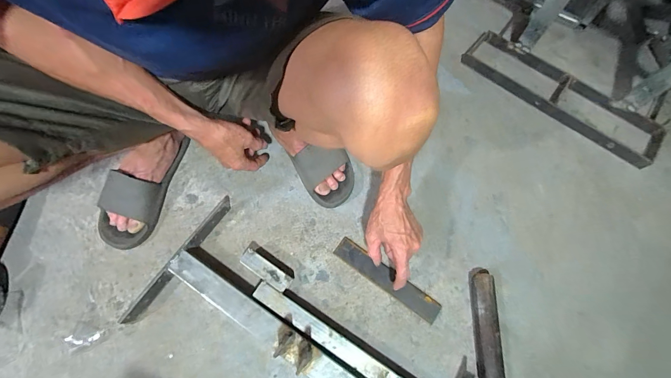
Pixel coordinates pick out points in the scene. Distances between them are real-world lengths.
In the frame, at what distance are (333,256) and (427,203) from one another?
0.217 m

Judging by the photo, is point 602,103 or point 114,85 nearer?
point 114,85

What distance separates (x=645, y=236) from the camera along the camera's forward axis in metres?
0.598

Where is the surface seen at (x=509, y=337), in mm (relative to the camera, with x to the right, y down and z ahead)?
(297, 254, 516)

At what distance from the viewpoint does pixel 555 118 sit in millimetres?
699

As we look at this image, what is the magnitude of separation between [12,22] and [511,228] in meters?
0.766

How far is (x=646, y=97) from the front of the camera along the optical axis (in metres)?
0.703

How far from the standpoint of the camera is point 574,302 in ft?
1.806

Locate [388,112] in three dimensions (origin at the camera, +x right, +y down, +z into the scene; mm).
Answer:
(38, -55, 218)

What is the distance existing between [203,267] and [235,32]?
0.389 meters

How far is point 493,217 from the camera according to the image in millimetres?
609

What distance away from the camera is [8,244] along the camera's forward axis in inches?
21.30

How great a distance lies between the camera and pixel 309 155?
585mm

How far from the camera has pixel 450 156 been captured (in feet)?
2.156

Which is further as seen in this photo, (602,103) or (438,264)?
(602,103)

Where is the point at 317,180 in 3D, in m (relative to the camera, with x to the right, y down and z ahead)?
(-0.035, -0.017, 0.591)

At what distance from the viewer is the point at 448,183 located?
63.6 cm

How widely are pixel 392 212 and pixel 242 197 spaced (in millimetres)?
301

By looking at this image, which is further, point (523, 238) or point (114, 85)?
point (523, 238)

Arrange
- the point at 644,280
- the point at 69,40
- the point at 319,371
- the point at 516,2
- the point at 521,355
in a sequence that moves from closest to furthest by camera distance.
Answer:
the point at 69,40 < the point at 319,371 < the point at 521,355 < the point at 644,280 < the point at 516,2

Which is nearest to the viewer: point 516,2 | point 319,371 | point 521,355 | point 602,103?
point 319,371

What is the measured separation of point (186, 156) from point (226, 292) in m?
0.301

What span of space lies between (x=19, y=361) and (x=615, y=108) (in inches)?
50.10
